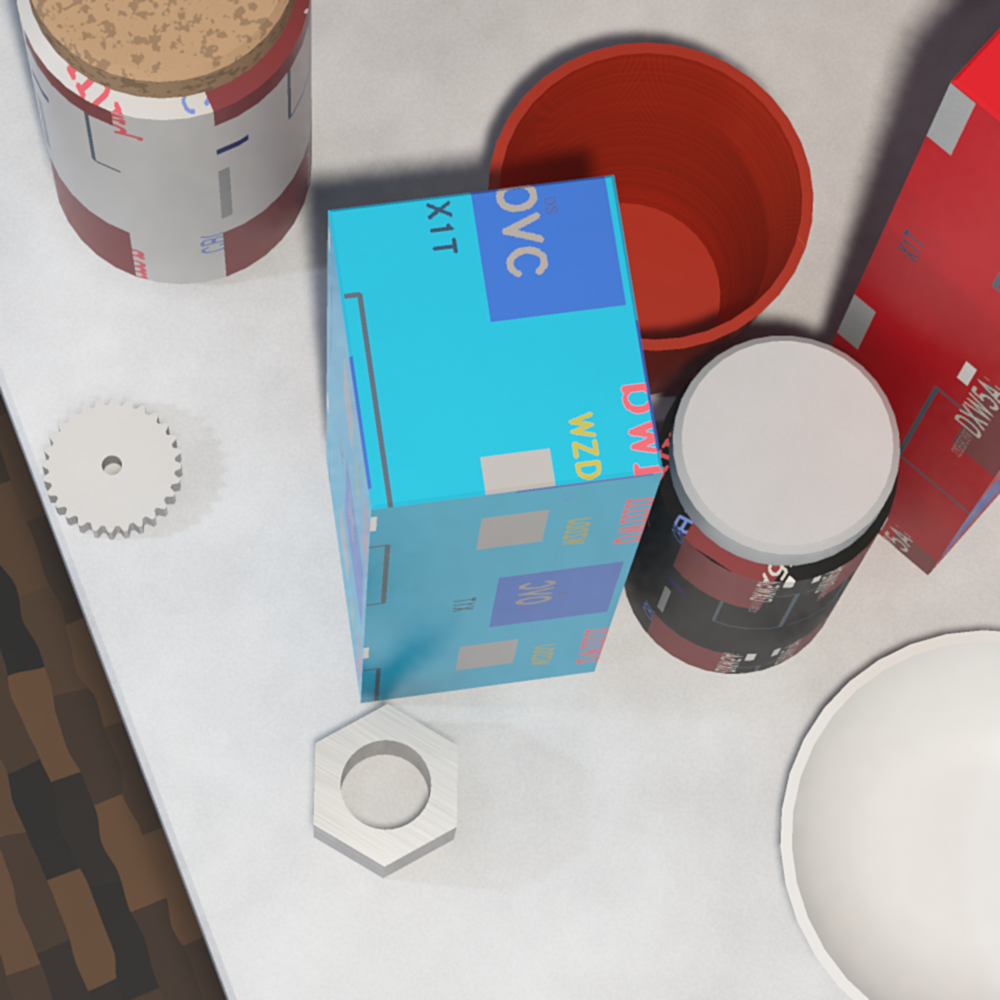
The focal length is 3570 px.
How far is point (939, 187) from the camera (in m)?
0.79
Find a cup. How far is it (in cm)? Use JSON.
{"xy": [675, 186], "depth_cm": 101.2}
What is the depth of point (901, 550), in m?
1.00
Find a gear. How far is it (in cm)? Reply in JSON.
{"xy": [122, 490], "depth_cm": 99.3}
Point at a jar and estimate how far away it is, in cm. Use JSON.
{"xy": [763, 503], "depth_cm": 87.3}
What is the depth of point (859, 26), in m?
1.05
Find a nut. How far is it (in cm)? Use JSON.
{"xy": [403, 744], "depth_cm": 96.7}
